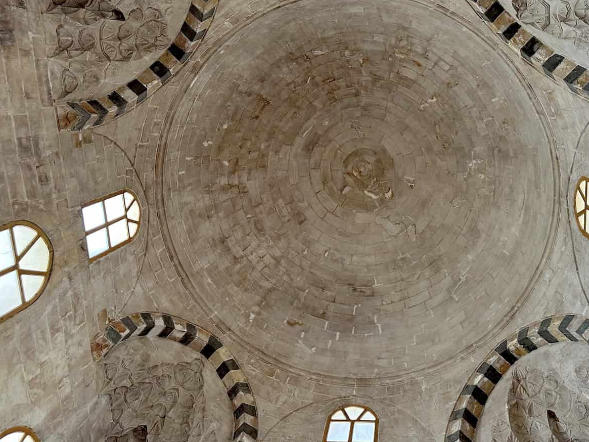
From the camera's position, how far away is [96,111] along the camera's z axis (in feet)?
37.3

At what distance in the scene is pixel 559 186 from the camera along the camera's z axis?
1191cm

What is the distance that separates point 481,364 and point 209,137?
9534 mm

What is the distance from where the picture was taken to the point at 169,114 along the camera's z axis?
13.2 metres

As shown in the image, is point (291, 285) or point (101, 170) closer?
point (101, 170)

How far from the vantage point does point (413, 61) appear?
14732 mm

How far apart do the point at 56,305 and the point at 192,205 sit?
195 inches

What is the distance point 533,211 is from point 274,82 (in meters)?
8.15

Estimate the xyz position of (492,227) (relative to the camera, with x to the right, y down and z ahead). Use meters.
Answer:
(5.68, 0.18, 14.50)

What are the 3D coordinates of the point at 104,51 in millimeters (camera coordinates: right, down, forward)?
(-3855, -3458, 10800)

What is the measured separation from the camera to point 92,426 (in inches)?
474

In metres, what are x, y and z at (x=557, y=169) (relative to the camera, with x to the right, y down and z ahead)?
(6.27, -1.22, 11.92)

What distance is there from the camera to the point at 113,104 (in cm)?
1172

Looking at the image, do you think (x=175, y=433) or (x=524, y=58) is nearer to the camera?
(x=524, y=58)

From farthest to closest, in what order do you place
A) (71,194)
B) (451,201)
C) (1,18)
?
1. (451,201)
2. (71,194)
3. (1,18)

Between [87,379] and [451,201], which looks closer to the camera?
[87,379]

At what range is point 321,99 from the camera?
16.3 metres

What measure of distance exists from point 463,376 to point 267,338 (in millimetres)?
5462

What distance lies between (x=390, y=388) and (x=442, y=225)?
202 inches

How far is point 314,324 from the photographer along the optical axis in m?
15.5

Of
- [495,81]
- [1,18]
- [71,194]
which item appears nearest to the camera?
[1,18]

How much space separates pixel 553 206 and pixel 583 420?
16.0 feet

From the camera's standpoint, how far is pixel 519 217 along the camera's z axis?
44.4 ft
